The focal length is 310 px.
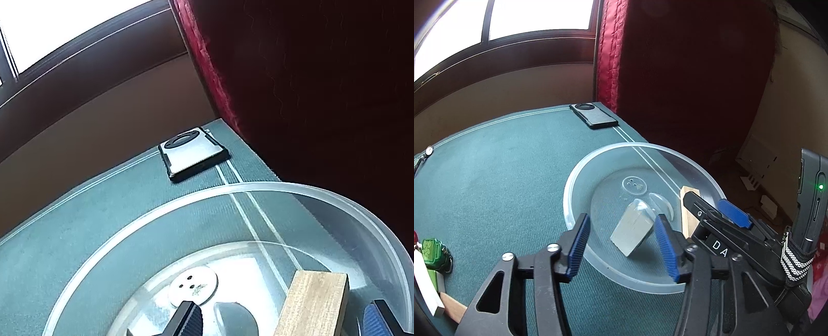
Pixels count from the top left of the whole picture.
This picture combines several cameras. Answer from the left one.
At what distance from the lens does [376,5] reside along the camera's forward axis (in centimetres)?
39.8

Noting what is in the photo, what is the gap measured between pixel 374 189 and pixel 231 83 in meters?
0.312

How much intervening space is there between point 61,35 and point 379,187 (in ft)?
2.736

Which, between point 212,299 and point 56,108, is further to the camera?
point 56,108

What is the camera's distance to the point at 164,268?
0.233 meters

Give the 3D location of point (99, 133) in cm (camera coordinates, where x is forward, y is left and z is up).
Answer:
(67.3, 24.4, 8.4)

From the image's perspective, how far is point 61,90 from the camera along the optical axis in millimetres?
637

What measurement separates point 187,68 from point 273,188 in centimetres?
50.8

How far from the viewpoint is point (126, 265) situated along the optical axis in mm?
230

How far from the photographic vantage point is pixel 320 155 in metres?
0.465

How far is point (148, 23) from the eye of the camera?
62.2cm

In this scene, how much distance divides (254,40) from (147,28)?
31.9 cm

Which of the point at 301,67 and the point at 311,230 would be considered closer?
the point at 311,230

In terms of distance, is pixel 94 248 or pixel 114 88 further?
pixel 114 88

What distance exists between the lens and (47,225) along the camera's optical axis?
442 mm

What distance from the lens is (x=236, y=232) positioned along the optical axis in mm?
238

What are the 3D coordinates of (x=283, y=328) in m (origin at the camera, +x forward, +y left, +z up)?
(0.133, -0.034, -0.077)
